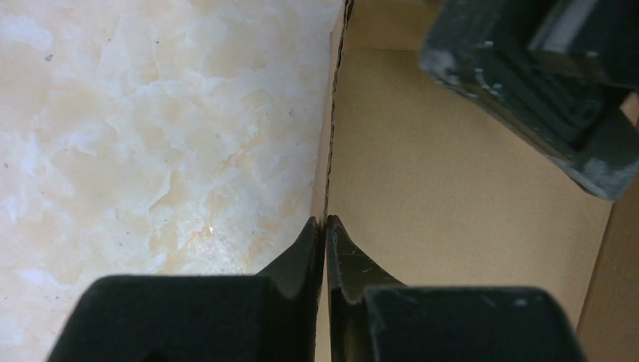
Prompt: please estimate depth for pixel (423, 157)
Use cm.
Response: Pixel (423, 157) sits about 18.3 centimeters away.

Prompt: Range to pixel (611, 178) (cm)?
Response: Somewhere near 10.3 centimeters.

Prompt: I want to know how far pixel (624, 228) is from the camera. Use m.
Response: It's about 0.191 meters away.

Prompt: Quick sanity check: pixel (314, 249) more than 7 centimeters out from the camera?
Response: Yes.

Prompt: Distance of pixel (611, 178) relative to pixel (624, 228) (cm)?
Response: It comes to 12.6 centimeters.

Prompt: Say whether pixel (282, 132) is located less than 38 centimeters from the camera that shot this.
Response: Yes.

